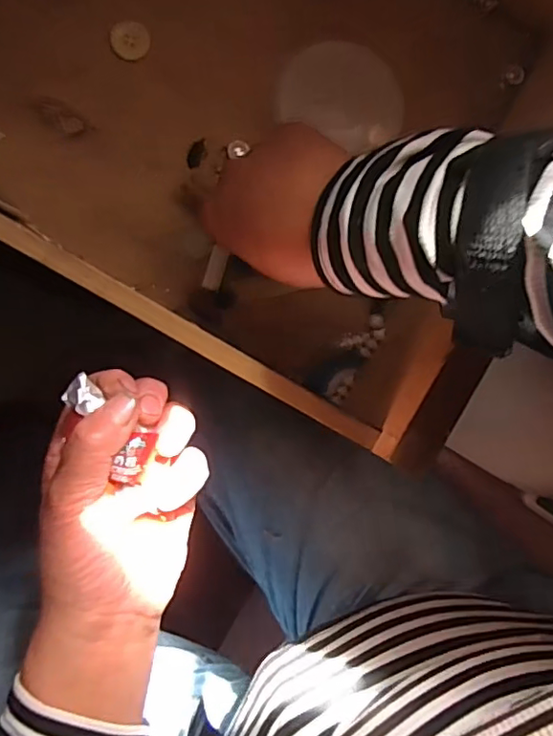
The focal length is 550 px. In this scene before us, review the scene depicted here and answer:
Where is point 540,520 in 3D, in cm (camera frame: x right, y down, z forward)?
(22.1, 12.8, 46.3)

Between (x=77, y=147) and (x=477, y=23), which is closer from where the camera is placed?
(x=77, y=147)

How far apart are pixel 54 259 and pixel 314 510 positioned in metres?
0.249

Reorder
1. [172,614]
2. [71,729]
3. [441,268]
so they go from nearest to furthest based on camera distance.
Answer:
[441,268]
[71,729]
[172,614]

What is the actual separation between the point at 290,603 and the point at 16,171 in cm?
35.9

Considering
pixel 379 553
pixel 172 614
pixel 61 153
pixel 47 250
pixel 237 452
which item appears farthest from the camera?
pixel 172 614

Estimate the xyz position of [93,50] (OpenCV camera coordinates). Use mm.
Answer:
(-117, -202, 351)

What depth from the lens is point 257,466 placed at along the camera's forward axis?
0.432 meters

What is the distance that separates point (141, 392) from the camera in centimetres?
27.3

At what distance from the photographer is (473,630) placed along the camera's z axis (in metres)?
0.312

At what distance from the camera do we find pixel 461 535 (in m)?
0.393

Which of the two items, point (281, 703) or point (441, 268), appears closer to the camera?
point (441, 268)

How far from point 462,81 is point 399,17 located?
65 mm

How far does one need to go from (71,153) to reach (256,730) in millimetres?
362

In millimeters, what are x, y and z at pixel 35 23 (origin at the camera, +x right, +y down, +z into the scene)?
(-148, -213, 340)

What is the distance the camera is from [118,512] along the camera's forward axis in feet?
0.831

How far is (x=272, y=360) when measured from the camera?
1.260 feet

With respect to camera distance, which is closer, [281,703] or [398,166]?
[398,166]

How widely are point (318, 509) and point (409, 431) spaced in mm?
137

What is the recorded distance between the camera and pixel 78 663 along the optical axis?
0.245 metres

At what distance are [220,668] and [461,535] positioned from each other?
0.758ft

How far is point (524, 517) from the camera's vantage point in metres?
0.464

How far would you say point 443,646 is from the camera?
30.3cm
